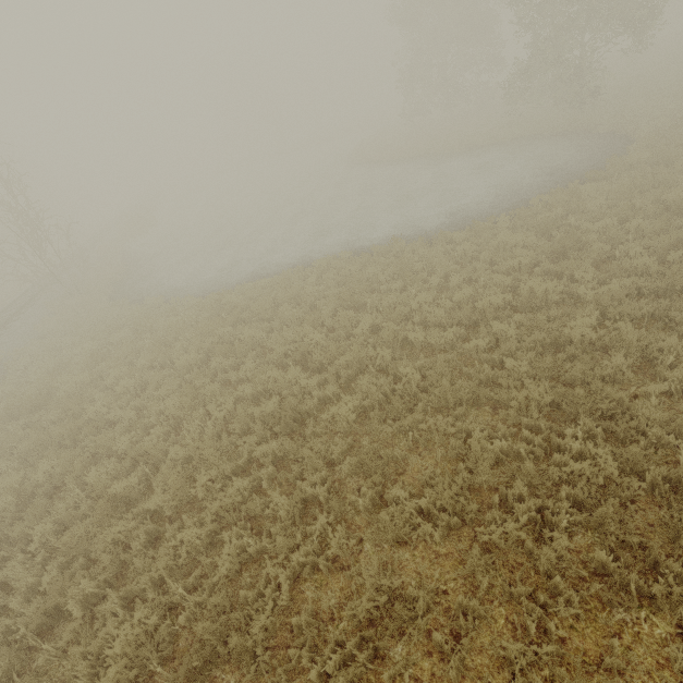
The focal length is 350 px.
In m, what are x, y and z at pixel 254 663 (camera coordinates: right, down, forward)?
(-1.05, 3.90, 4.20)

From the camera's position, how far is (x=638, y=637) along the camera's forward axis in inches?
142

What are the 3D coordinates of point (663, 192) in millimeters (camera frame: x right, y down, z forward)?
(9178, -4246, 9985)

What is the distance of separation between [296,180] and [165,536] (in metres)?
35.0

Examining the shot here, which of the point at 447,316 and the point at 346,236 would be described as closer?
the point at 447,316

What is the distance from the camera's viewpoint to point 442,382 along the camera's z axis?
6400mm

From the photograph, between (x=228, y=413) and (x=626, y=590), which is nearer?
(x=626, y=590)

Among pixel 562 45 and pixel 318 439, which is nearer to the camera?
pixel 318 439

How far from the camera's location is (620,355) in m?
5.92

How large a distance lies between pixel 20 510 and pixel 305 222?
17942mm

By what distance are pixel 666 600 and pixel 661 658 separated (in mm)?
521

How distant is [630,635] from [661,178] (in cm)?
1287

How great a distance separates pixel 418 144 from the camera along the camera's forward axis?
2753 centimetres

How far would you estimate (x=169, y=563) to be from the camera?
17.4ft

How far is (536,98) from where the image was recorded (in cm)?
2135

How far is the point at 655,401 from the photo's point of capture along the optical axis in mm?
5377

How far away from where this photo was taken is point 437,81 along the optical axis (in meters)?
29.8

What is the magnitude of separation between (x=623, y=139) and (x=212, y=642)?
23148 millimetres

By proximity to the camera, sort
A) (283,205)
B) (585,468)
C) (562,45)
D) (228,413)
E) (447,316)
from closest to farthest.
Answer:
(585,468) < (228,413) < (447,316) < (562,45) < (283,205)

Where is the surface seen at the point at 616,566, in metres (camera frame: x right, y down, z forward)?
(3.08, 2.53, 3.91)

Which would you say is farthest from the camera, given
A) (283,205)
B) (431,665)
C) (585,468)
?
(283,205)

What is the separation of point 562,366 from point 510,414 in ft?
5.00

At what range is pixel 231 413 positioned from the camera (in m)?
8.11
